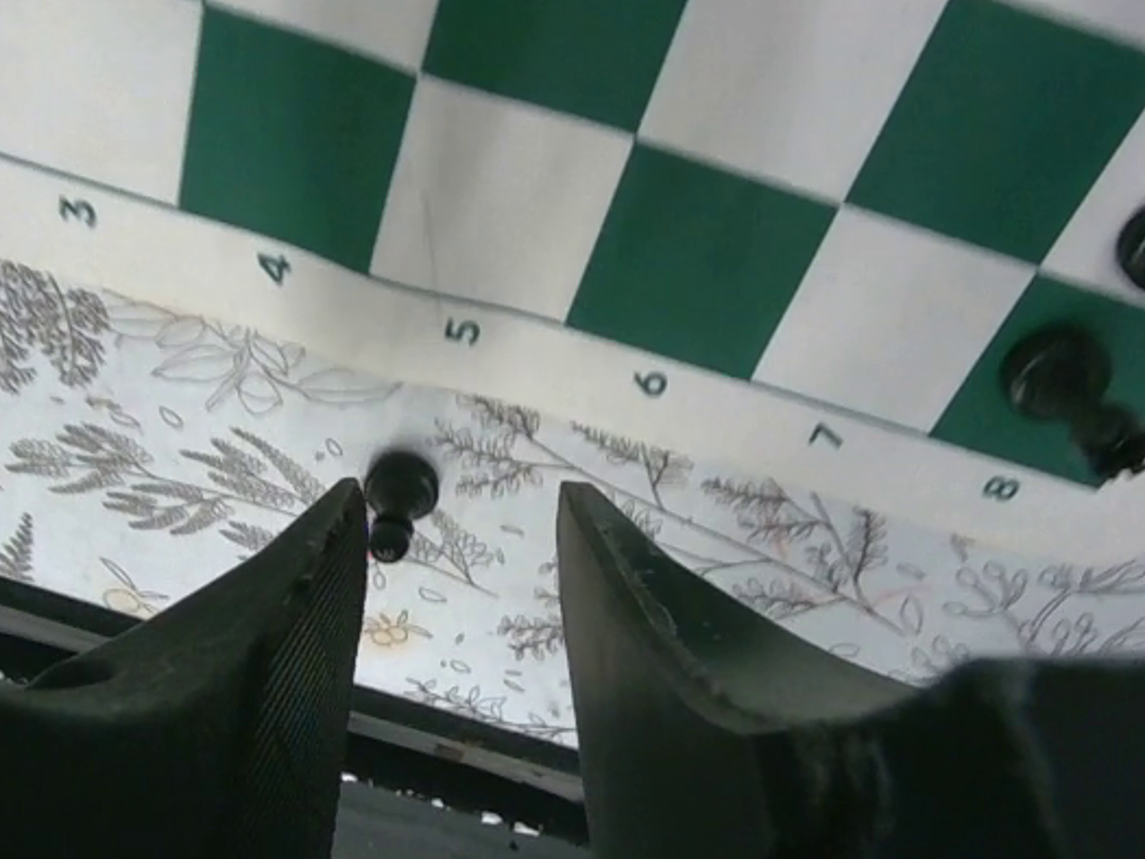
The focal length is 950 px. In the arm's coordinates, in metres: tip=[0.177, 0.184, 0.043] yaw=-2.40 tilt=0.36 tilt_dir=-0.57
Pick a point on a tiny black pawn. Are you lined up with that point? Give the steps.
Tiny black pawn: pixel (400, 485)
Going straight down, the gripper lands at: (484, 382)
Error right in the image ≈ -0.018 m
Error up in the image ≈ -0.024 m
Image right, in the arm's axes = (cos(yaw), sin(yaw)) = (cos(-2.40), sin(-2.40)) = (-0.737, -0.675)
Image up, in the arm's axes = (-sin(yaw), cos(yaw)) = (0.675, -0.737)
Move = error right · image right + error up · image up = -0.018 · (-0.737, -0.675) + (-0.024) · (0.675, -0.737) = (-0.003, 0.030) m
Target = tip + move = (0.177, 0.184) + (-0.003, 0.030) = (0.174, 0.214) m
Distance to move = √((-0.003)² + 0.030²) = 0.030 m
Lined up (within 0.02 m)? 0.030 ≥ 0.02, so no
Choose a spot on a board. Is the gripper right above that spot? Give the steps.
Board: pixel (648, 138)
Going straight down, the gripper lands at: (484, 382)
Error right in the image ≈ 0.027 m
Error up in the image ≈ 0.049 m
Image right, in the arm's axes = (cos(yaw), sin(yaw)) = (cos(-2.40), sin(-2.40)) = (-0.737, -0.675)
Image up, in the arm's axes = (-sin(yaw), cos(yaw)) = (0.675, -0.737)
Move = error right · image right + error up · image up = 0.027 · (-0.737, -0.675) + 0.049 · (0.675, -0.737) = (0.013, -0.054) m
Target = tip + move = (0.177, 0.184) + (0.013, -0.054) = (0.190, 0.130) m
Distance to move = √(0.013² + (-0.054)²) = 0.056 m
Lined up (within 0.02 m)? 0.056 ≥ 0.02, so no
